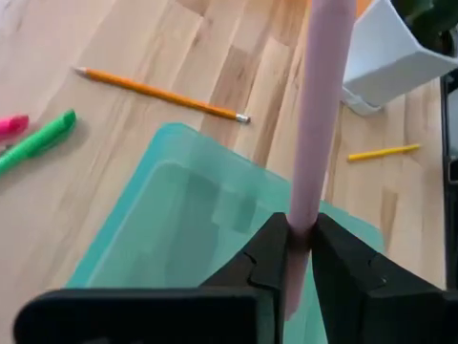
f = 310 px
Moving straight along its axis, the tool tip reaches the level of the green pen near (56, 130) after 17.4 cm.
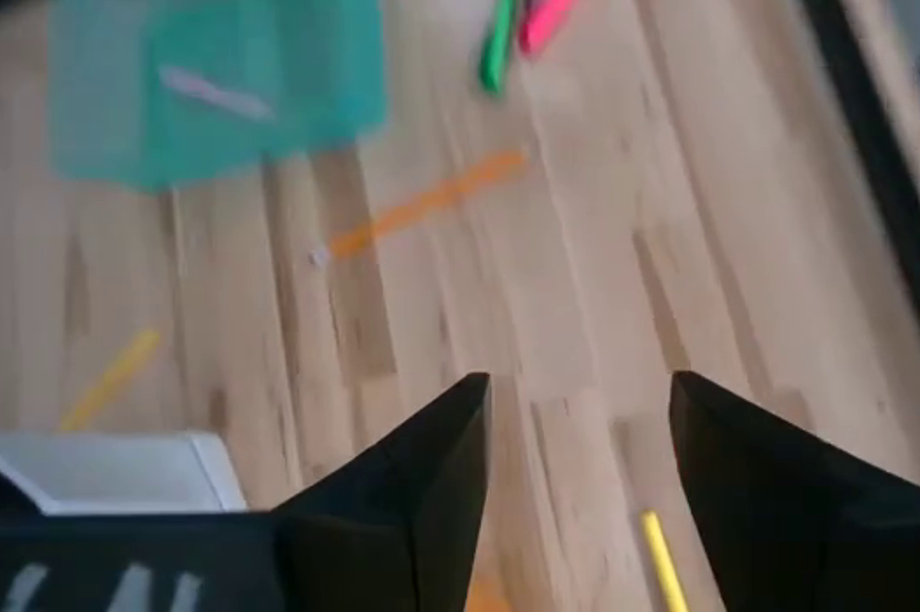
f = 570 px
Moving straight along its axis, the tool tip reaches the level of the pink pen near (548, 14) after 35.3 cm.
